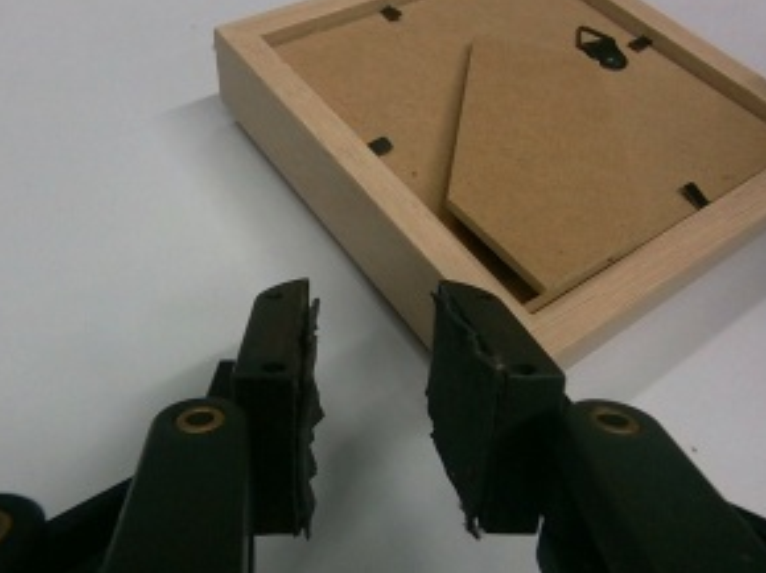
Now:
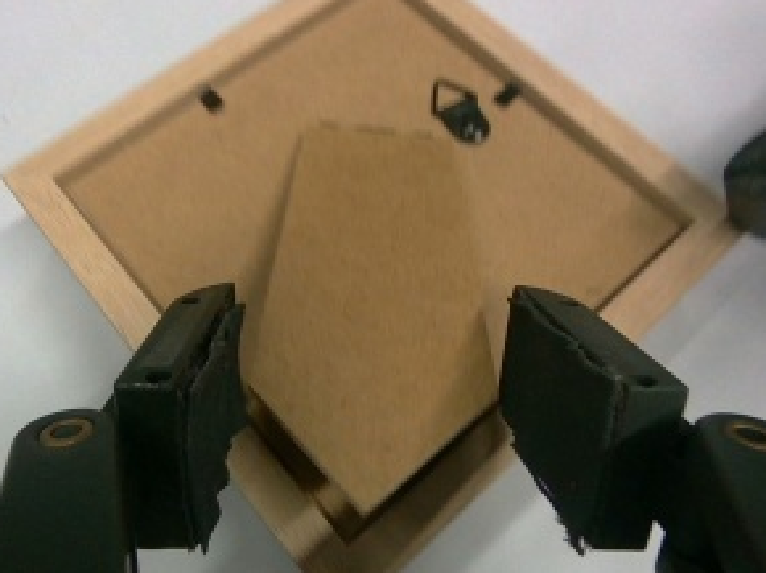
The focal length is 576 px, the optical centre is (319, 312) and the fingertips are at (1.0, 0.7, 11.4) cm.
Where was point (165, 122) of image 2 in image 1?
[350, 21]
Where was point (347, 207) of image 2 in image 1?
[515, 94]
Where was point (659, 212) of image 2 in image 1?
out of view
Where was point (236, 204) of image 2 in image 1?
[414, 80]
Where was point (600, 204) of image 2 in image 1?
[727, 122]
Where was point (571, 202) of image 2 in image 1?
[702, 117]
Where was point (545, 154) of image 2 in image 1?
[675, 84]
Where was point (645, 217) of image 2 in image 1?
out of view
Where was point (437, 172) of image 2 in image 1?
[586, 82]
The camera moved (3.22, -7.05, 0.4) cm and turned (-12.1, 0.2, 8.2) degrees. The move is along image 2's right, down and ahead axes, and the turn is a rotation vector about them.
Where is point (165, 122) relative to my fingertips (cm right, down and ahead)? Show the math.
Same point in image 1: (350, 21)
Lens distortion: small
Corrected for the turn = (350, 21) rotated by (12.1, -0.2, -8.2) degrees = (295, -154)
Shift in y = -154 - 122 = -276 px
Pixels from centre = -154 - 312 = -466 px
Depth = (focal length · move down - pixels from centre · move ahead) / shift = (576 · (-7.05) - (-466) · 0.4) / (-276) = (-4060.8 - (-186.4)) / (-276) = -3874.4 / (-276) = 14.0 cm
Right of the camera = (x - centre x) · depth / focal length = (165 - 319) · 14.0 / 576 = -3.7 cm
Down from the camera = (y - centre y) · depth / focal length = (122 - 312) · 14.0 / 576 = -4.6 cm
Offset = (right, down, depth) - fingertips = (-3.7, -4.6, 14.0) - (1.0, 0.7, 11.4) = (-4.7, -5.3, 2.6) cm
Between the fingers? no
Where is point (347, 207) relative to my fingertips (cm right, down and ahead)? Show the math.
Same point in image 1: (515, 94)
Lens distortion: small
Corrected for the turn = (515, 94) rotated by (12.1, -0.2, -8.2) degrees = (490, -89)
Shift in y = -89 - 207 = -296 px
Pixels from centre = -89 - 312 = -401 px
Depth = (focal length · move down - pixels from centre · move ahead) / shift = (576 · (-7.05) - (-401) · 0.4) / (-296) = (-4060.8 - (-160.4)) / (-296) = -3900.4 / (-296) = 13.2 cm
Right of the camera = (x - centre x) · depth / focal length = (347 - 319) · 13.2 / 576 = 0.6 cm
Down from the camera = (y - centre y) · depth / focal length = (207 - 312) · 13.2 / 576 = -2.4 cm
Offset = (right, down, depth) - fingertips = (0.6, -2.4, 13.2) - (1.0, 0.7, 11.4) = (-0.4, -3.1, 1.8) cm
Between the fingers? no
